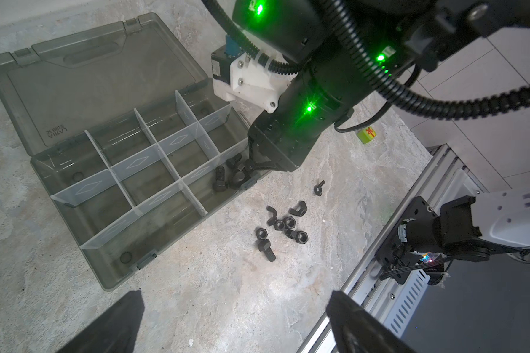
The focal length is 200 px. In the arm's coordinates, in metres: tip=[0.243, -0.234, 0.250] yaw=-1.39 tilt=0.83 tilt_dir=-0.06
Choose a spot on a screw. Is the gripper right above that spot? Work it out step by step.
Screw: at (218, 185)
Spot straight below the gripper: (199, 269)
Error right in the picture ≈ 0.025 m
Error up in the picture ≈ 0.125 m
Picture right, in the arm's axes = (cos(yaw), sin(yaw)) = (cos(-1.39), sin(-1.39)) = (0.180, -0.984)
Picture up, in the arm's axes = (-sin(yaw), cos(yaw)) = (0.984, 0.180)
Move = error right · picture right + error up · picture up = 0.025 · (0.180, -0.984) + 0.125 · (0.984, 0.180) = (0.128, -0.002) m
Target = tip + move = (0.243, -0.234) + (0.128, -0.002) = (0.371, -0.236) m
Length of the move = √(0.128² + (-0.002)²) = 0.128 m
Lined up (within 0.02 m)? 0.128 ≥ 0.02, so no
